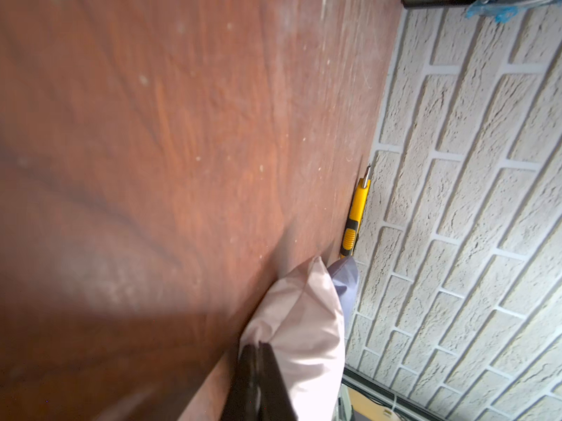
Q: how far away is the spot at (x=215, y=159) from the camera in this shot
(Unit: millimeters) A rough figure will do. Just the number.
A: 62
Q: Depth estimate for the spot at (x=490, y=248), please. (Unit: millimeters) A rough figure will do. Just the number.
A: 457
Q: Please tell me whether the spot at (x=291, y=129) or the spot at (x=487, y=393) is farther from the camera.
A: spot at (x=487, y=393)
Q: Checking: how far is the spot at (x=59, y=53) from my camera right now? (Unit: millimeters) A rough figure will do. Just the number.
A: 29
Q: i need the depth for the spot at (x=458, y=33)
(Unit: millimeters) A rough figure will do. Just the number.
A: 368
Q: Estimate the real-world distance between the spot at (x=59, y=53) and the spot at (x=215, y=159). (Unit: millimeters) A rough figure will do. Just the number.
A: 35
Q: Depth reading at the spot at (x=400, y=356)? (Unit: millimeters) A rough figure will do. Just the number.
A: 646
